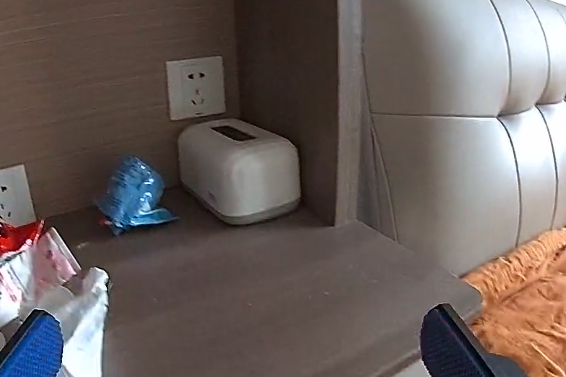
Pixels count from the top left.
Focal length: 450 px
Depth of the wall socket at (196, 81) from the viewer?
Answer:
~62.4 centimetres
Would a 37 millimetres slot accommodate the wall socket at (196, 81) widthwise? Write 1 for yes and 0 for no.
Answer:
0
